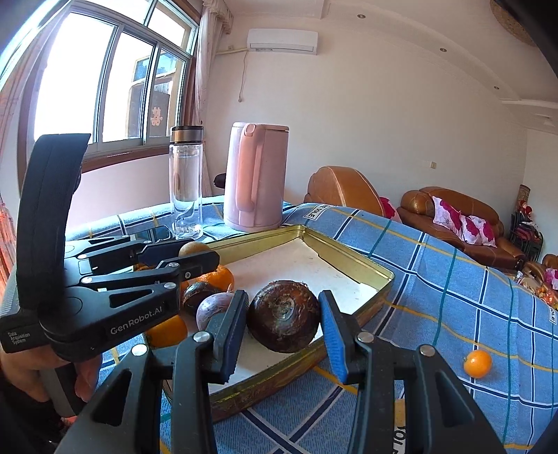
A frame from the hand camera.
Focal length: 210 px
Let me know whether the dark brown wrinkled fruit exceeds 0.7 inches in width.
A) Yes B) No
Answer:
A)
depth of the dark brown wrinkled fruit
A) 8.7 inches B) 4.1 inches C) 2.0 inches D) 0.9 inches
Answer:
B)
